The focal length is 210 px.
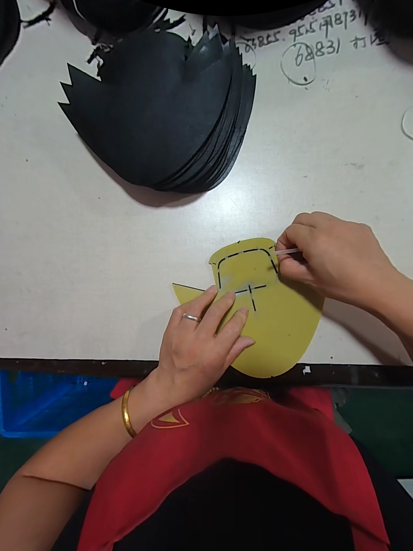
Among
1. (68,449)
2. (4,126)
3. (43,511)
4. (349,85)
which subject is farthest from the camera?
(4,126)

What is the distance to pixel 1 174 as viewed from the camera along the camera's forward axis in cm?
32.6

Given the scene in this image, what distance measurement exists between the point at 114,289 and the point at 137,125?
0.718 ft

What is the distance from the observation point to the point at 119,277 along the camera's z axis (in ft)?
1.025

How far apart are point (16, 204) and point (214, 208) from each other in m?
0.301

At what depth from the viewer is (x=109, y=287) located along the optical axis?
0.314 metres

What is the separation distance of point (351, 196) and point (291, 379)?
25.4 cm

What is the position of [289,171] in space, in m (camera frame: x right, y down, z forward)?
(0.112, -0.141, 0.290)

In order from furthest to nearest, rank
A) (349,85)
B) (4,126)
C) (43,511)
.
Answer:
(4,126) > (349,85) > (43,511)

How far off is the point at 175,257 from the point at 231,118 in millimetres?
191

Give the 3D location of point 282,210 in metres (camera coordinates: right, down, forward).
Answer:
(0.103, -0.089, 0.292)

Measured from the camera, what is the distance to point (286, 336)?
0.285m

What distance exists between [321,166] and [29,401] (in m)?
1.231

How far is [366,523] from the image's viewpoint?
130 mm

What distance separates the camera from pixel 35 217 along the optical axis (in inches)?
12.65

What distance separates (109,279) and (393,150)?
16.42 inches

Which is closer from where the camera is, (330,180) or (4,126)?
(330,180)

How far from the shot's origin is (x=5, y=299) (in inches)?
12.84

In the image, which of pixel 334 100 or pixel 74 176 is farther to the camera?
pixel 74 176

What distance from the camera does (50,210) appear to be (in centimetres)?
31.8

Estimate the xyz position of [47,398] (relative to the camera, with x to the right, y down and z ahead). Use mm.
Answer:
(-686, 534, 926)

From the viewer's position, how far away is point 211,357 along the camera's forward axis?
0.245 meters
